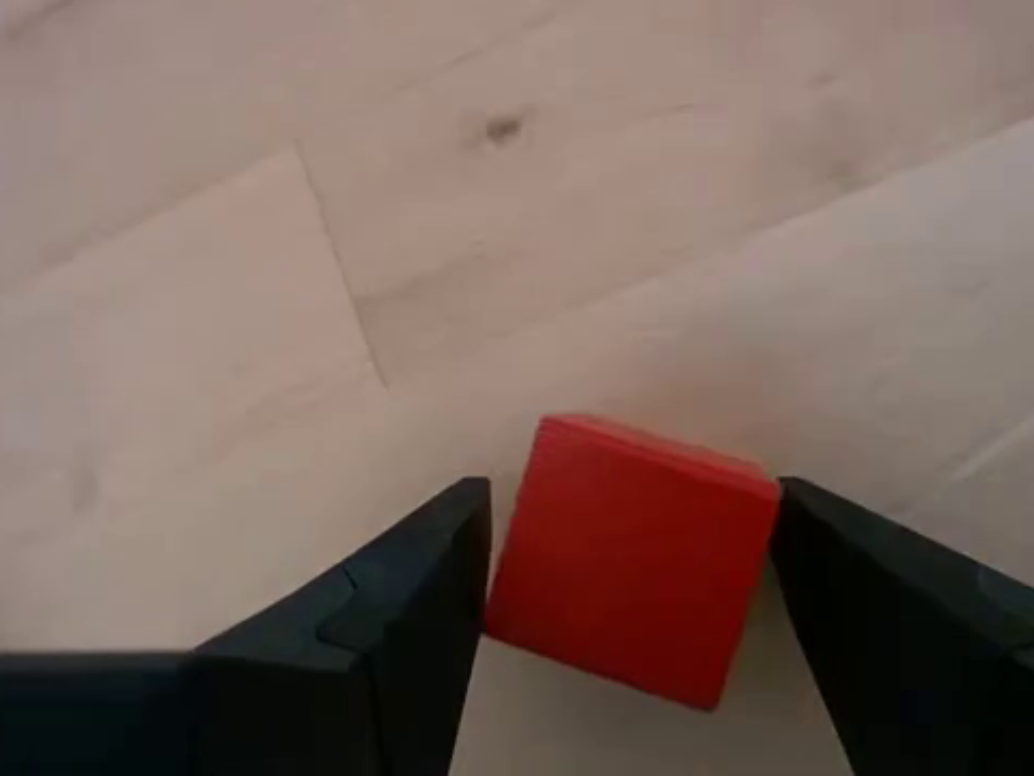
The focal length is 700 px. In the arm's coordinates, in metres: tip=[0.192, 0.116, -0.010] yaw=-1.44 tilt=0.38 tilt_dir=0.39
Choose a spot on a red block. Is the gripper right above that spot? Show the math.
Red block: at (625, 557)
Going straight down, the gripper lands at: (626, 516)
Error right in the picture ≈ 0.000 m
Error up in the picture ≈ -0.001 m
Picture right, in the arm's axes = (cos(yaw), sin(yaw)) = (cos(-1.44), sin(-1.44)) = (0.130, -0.991)
Picture up, in the arm's axes = (-sin(yaw), cos(yaw)) = (0.991, 0.130)
Move = error right × picture right + error up × picture up = 0.000 × (0.130, -0.991) + (-0.001) × (0.991, 0.130) = (-0.001, 0.000) m
Target = tip + move = (0.192, 0.116) + (-0.001, 0.000) = (0.191, 0.116) m
Length of the move = √((-0.001)² + 0.000²) = 0.001 m
Lined up (within 0.02 m)? 0.001 < 0.02, so yes
